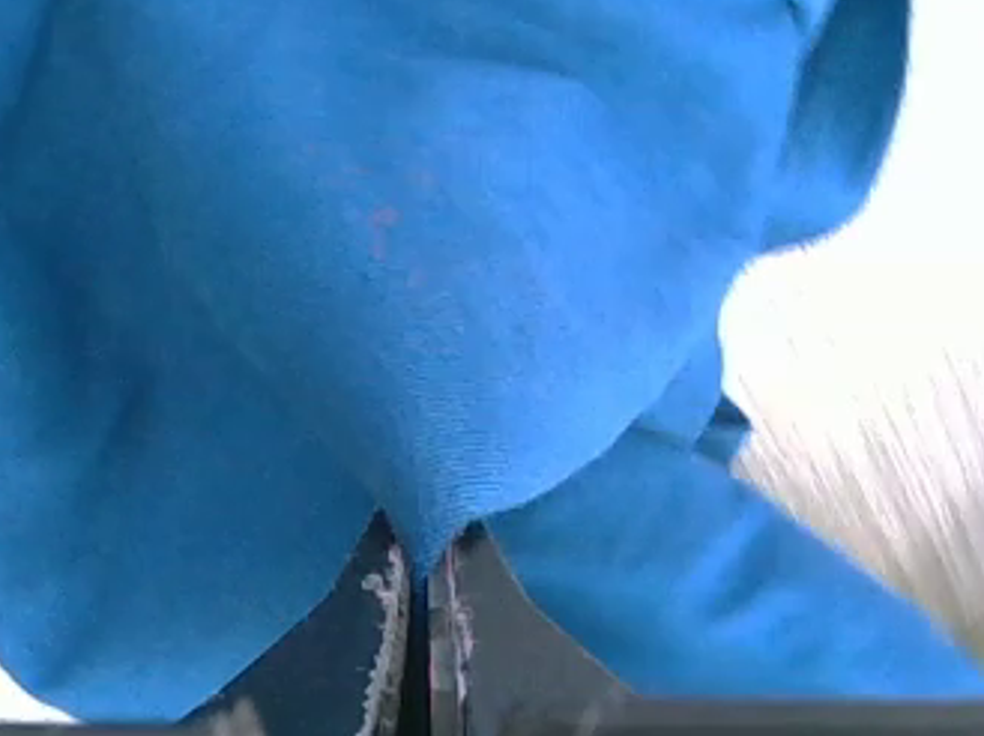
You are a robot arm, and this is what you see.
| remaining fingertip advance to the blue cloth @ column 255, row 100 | 8 cm. |
